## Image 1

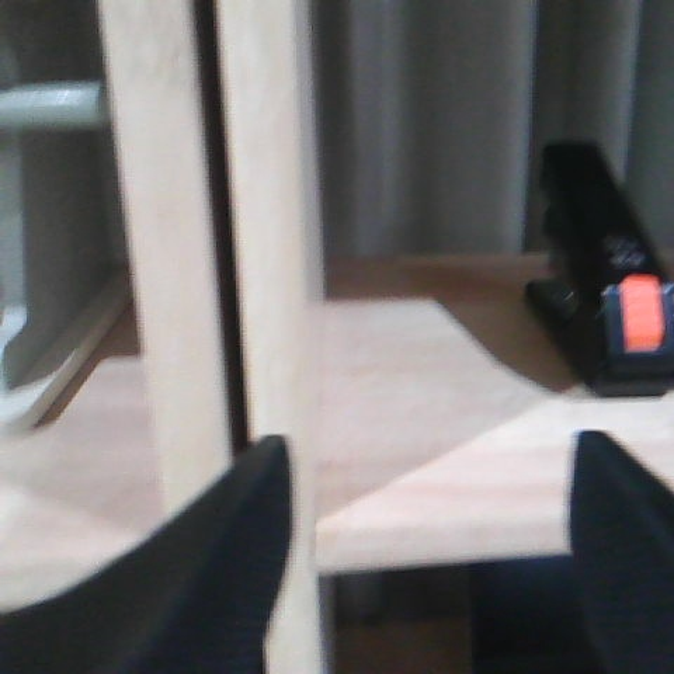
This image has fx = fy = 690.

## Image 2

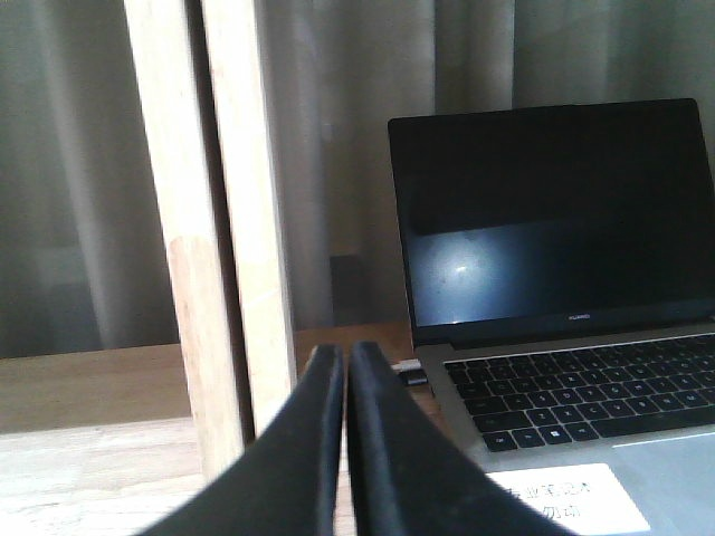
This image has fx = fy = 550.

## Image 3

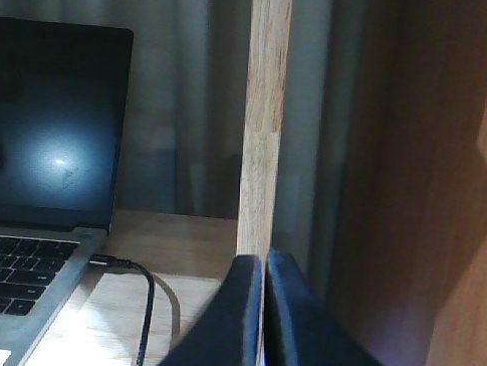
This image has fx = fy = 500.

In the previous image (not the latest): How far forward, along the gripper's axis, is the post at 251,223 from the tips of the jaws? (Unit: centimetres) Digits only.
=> 10.4
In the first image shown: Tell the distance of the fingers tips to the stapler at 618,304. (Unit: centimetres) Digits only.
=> 19.4
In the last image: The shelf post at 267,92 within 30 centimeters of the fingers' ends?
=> Yes
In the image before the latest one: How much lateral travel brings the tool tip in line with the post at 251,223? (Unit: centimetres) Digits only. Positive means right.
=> -3.5
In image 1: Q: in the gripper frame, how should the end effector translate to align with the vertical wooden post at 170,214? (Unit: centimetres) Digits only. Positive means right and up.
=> [-6.4, 2.9]
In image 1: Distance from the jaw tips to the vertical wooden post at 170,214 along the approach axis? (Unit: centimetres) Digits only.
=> 6.9
